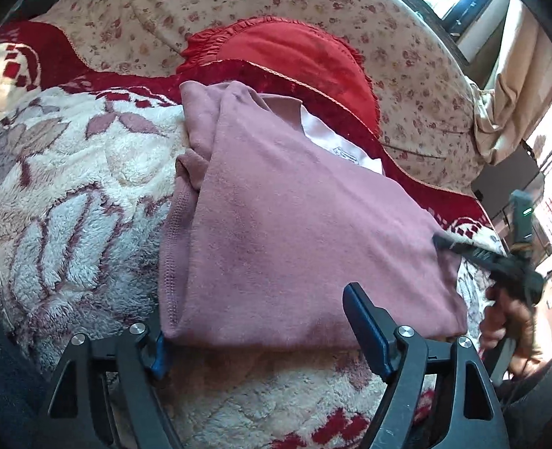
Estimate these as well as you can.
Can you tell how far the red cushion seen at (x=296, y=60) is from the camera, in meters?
0.289 m
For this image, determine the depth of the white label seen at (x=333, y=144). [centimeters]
28.9 cm
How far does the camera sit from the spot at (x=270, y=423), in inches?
3.6 in
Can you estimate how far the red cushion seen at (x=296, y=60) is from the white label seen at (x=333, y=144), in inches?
6.2 in
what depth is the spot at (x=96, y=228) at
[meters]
0.095 m
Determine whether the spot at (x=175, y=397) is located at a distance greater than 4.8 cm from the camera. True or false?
True
